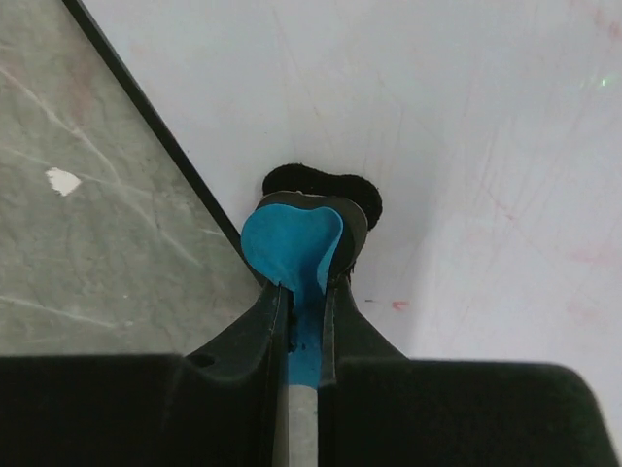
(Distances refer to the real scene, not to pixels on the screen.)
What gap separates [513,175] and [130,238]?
0.175 metres

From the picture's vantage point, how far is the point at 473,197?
0.200 metres

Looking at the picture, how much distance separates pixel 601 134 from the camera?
0.692 feet

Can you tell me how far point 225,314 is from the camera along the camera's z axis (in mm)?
181

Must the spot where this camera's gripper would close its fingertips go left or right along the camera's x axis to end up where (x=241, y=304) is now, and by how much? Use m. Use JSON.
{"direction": "left", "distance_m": 0.030}

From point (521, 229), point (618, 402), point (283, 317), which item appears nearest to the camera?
point (283, 317)

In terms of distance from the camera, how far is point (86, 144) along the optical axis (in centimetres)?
14.6

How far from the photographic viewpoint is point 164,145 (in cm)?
15.3

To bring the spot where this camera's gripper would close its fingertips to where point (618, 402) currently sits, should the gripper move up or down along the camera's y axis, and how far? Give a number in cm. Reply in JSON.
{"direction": "down", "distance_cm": 10.4}

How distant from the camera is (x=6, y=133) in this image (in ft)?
0.454

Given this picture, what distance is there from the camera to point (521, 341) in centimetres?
24.2

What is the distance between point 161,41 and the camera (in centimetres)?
14.2

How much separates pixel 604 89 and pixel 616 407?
231 mm

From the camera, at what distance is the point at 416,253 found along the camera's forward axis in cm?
20.0

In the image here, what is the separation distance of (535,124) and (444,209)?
61 mm

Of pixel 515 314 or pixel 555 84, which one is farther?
pixel 515 314

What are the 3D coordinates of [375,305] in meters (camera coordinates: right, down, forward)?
(0.031, 0.034, 0.202)

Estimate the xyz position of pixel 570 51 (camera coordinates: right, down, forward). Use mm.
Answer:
(121, -85, 190)

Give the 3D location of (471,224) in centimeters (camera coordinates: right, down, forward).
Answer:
(7.9, -0.5, 20.4)

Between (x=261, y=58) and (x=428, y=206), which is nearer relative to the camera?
(x=261, y=58)

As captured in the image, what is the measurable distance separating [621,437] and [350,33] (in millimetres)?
356

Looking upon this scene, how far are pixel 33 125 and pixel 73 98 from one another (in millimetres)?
15

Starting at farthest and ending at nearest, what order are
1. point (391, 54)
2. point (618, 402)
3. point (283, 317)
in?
point (618, 402)
point (391, 54)
point (283, 317)

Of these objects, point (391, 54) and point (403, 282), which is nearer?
point (391, 54)

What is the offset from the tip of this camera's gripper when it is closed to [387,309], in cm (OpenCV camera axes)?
(3.7, 1.9, 5.6)

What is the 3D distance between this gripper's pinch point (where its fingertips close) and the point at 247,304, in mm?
45
